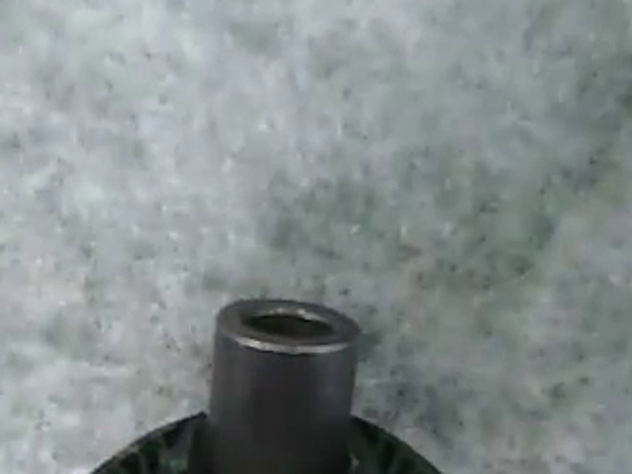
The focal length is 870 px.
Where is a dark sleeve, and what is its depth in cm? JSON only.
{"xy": [276, 421], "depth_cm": 10.7}
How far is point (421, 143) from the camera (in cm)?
12.0
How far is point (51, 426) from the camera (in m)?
0.13
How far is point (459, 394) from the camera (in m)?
0.13
